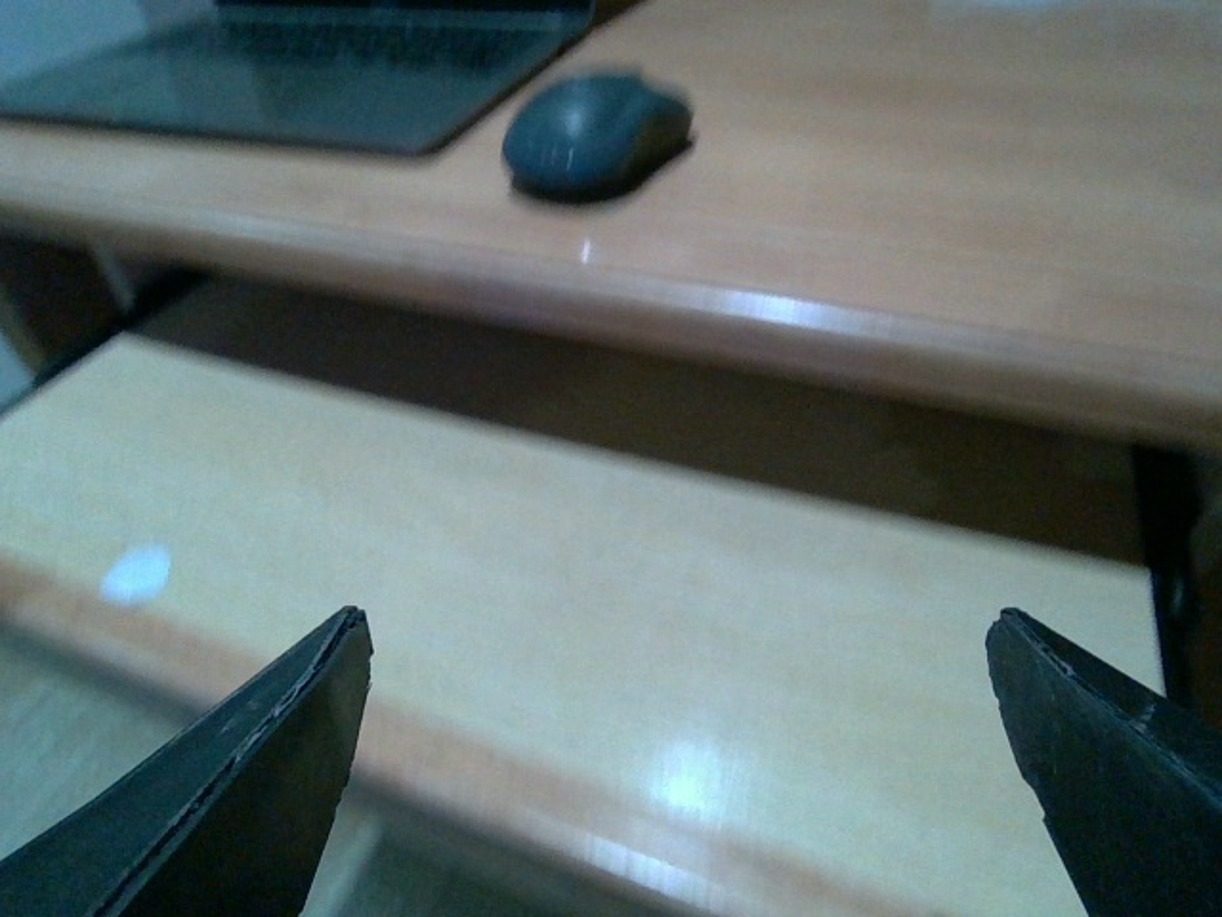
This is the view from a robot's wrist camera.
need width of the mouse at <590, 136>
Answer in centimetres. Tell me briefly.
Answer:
The mouse at <590, 136> measures 8.4 cm across.
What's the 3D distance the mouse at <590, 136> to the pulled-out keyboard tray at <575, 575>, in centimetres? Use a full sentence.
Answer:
As the crow flies, the mouse at <590, 136> to the pulled-out keyboard tray at <575, 575> is 17.3 cm.
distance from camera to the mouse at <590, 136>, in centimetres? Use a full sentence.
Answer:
Measured from the camera, the mouse at <590, 136> is 30.1 cm away.
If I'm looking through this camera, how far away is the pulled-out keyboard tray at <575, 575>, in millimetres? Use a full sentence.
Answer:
From where the picture was taken, the pulled-out keyboard tray at <575, 575> is about 267 mm away.
